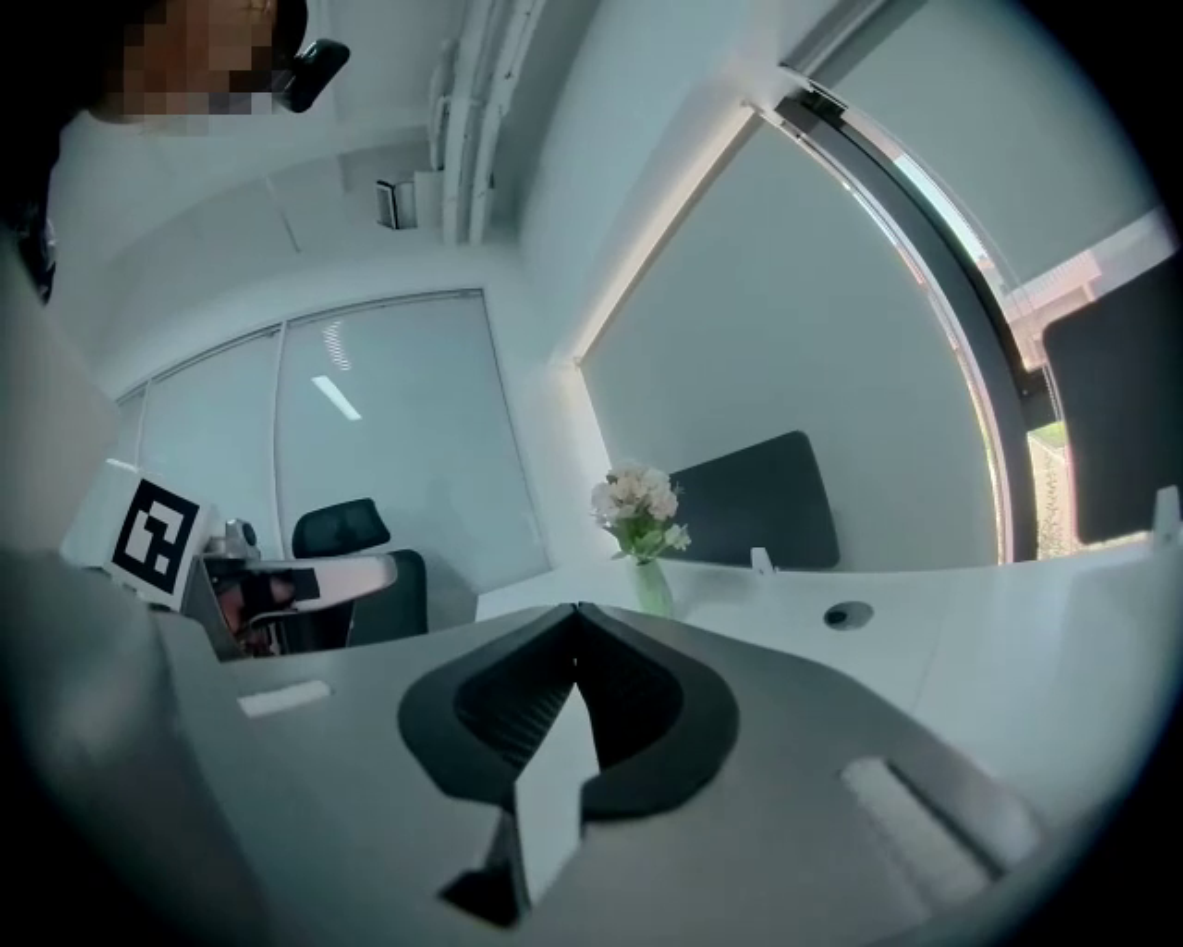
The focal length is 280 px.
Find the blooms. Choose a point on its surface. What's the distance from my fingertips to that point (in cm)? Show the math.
Where the fingertips would meet: pixel (571, 600), depth ≈ 10.7 cm
Blooms: pixel (636, 498), depth ≈ 36.6 cm
Ahead = object depth - fingertip depth = 36.6 - 10.7 = 25.9 cm
Right of the fingertips ≈ 7.0 cm
Down from the fingertips ≈ -1.3 cm
Distance = √(ahead² + right² + down²) = √(25.9² + 7.0² + (-1.3)²) = 26.9 cm
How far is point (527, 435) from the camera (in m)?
1.302
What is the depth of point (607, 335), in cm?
112.3
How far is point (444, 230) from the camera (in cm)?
127.3
